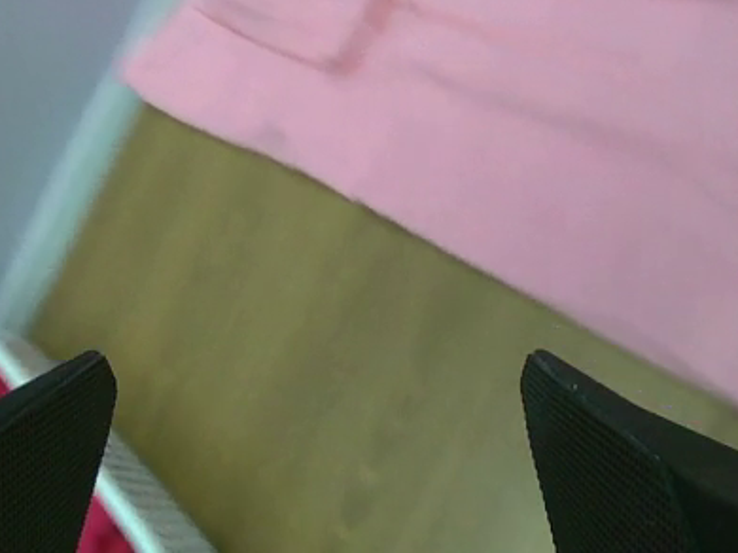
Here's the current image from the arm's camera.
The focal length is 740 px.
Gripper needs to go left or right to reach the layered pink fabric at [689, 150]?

right

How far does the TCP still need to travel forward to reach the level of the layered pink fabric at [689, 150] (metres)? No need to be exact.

0.20 meters

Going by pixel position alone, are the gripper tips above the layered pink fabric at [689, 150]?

no

